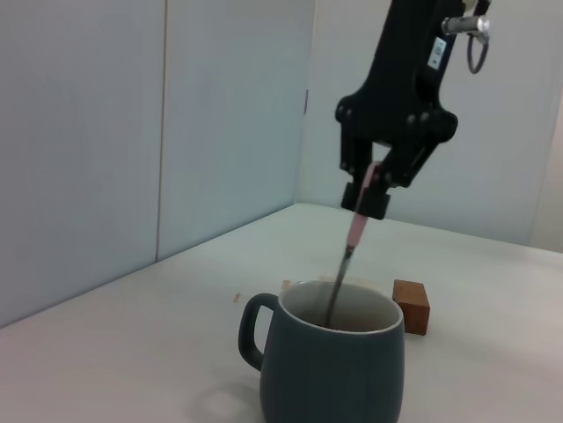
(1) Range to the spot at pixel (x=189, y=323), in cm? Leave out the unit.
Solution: 49.8
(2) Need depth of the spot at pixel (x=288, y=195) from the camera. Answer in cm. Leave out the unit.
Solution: 97.3
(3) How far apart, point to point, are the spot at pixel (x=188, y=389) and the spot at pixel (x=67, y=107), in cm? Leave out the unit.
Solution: 27.3
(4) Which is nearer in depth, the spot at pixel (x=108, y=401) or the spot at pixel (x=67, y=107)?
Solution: spot at pixel (x=108, y=401)
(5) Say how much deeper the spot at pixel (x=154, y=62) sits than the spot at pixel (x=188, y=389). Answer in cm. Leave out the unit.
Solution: 18.4
